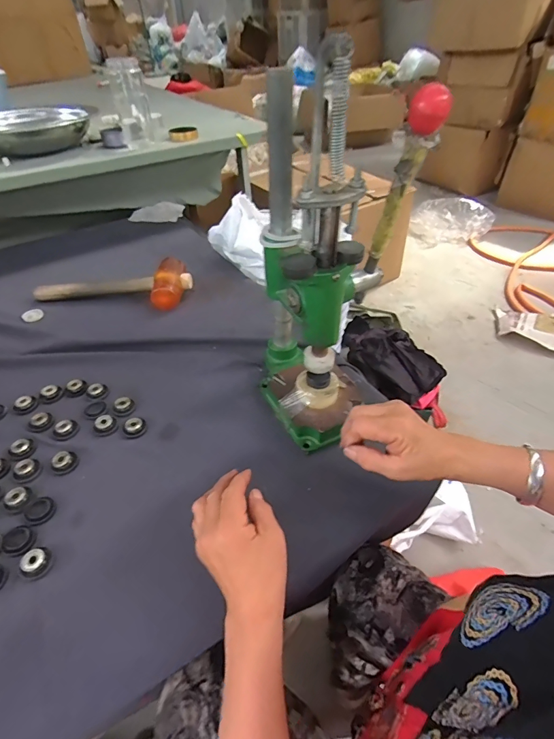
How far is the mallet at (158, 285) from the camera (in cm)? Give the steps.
Edges: (37, 301), (186, 268)
Real size ≈ 29.7 cm
Size in the image = √((186 - 37)² + (301 - 268)²) = 153 px
Focal length ≈ 390 px
Depth = focal length · real size / size in the image = 390 · 29.7 / 153 = 75.7 cm
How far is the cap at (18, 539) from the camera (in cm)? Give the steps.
Edges: (2, 540), (35, 540)
Real size ≈ 3.6 cm
Size in the image = 35 - 2 = 33 px
Depth = focal length · real size / size in the image = 390 · 3.6 / 33 = 42.5 cm
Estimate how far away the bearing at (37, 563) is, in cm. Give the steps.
Edges: (19, 563), (50, 563)
Real size ≈ 3.3 cm
Size in the image = 50 - 19 = 31 px
Depth = focal length · real size / size in the image = 390 · 3.3 / 31 = 41.5 cm
